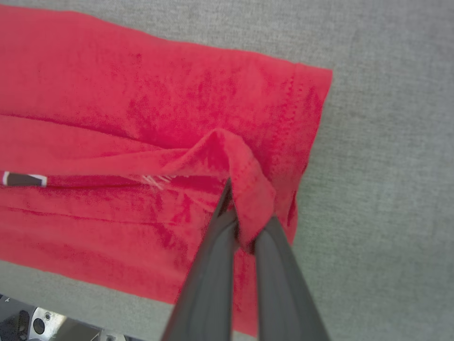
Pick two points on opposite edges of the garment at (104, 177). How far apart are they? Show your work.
True span ≈ 14.0 cm
Opposite edges: (81, 280), (137, 31)
Span in pixels = √((137 - 81)² + (280 - 31)²) = 255 px
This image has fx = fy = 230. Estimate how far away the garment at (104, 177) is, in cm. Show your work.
Distance = focal length × true span / span in pixels = 230 × 14.0 / 255 = 12.6 cm
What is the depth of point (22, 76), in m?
0.124
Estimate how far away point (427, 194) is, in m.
0.115
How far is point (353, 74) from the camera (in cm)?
11.4
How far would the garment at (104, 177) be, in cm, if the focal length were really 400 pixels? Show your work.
Distance = focal length × true span / span in pixels = 400 × 14.0 / 255 = 22.0 cm
